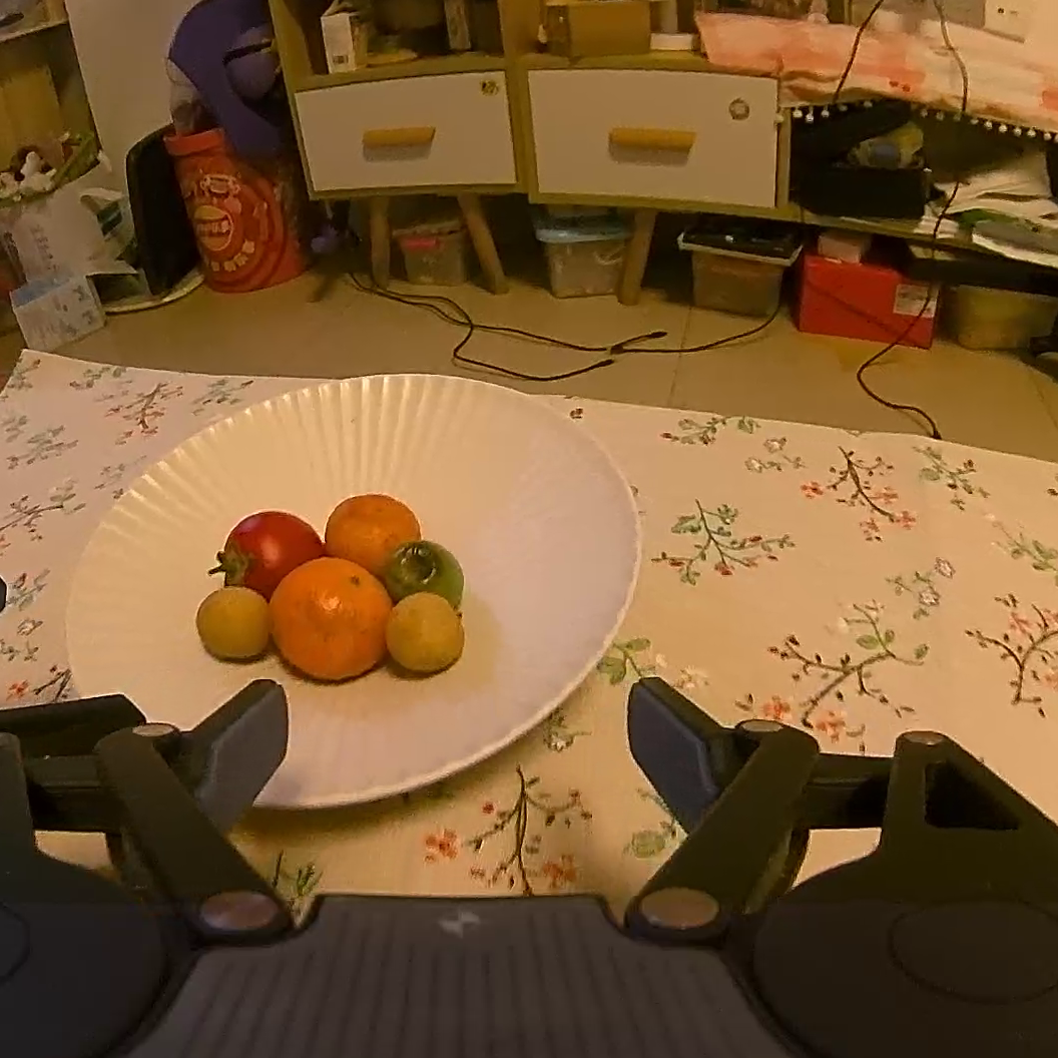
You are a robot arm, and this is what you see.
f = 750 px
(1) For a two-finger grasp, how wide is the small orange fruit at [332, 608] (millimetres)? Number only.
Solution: 40
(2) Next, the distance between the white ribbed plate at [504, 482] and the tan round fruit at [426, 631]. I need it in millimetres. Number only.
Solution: 87
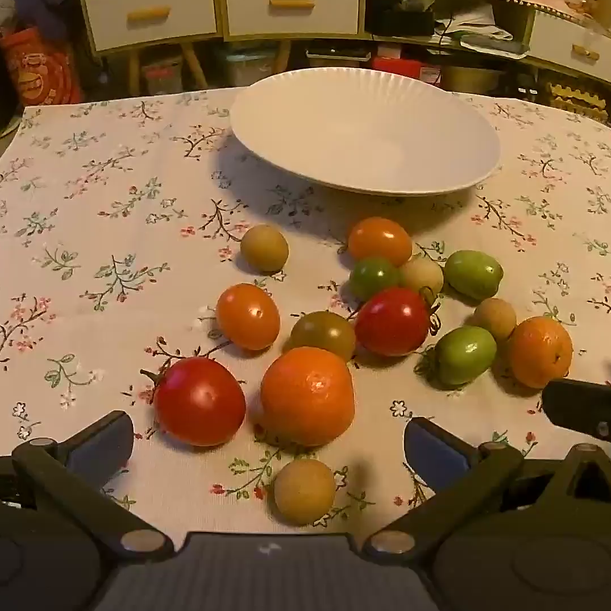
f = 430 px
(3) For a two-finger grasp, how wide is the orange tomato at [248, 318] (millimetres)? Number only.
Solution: 35
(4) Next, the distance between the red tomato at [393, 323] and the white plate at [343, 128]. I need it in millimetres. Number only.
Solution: 221
